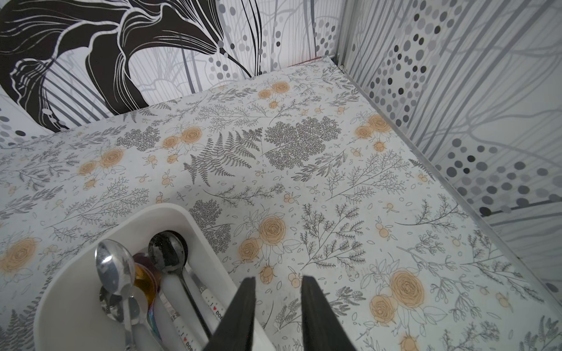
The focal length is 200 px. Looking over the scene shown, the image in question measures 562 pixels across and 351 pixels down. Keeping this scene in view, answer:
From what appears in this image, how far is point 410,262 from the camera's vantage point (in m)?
0.257

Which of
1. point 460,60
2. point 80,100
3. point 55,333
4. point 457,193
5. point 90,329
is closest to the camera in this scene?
point 55,333

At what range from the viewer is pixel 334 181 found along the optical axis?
12.56 inches

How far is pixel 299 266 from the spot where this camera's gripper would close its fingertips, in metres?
0.177

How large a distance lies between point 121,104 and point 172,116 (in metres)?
0.116

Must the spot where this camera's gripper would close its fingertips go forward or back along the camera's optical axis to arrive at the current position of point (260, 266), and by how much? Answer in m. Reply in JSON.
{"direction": "forward", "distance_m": 0.165}

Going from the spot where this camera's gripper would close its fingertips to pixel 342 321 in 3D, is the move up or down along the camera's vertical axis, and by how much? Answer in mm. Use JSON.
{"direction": "down", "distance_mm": 108}

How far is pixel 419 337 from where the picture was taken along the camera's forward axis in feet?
0.721

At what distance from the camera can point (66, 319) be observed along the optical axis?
0.659ft

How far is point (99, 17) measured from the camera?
1.029ft

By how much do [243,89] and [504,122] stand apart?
0.437 metres

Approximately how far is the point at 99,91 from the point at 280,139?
36.5 cm

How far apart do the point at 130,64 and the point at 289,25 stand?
1.075 ft

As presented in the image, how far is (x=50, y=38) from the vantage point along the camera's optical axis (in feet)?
1.020

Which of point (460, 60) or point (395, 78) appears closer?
point (460, 60)

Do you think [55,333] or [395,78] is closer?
[55,333]

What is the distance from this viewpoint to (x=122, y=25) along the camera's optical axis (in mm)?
330

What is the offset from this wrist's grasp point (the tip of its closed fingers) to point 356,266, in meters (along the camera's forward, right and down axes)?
(0.162, 0.102, 0.060)

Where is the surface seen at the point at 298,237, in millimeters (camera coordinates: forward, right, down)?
(277, 28, 82)

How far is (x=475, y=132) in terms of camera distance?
0.989 ft

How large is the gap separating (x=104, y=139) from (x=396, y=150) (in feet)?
1.798

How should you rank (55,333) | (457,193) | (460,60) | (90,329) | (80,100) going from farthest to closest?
(80,100), (457,193), (460,60), (90,329), (55,333)

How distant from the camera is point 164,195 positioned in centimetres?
31.9

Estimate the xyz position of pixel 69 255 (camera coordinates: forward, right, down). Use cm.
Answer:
(27.8, -29.6, 10.6)

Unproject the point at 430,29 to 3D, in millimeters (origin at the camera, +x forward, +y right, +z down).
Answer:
(315, 244, -218)

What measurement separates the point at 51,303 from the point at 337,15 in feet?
2.078

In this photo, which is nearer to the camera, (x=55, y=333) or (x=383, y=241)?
(x=55, y=333)
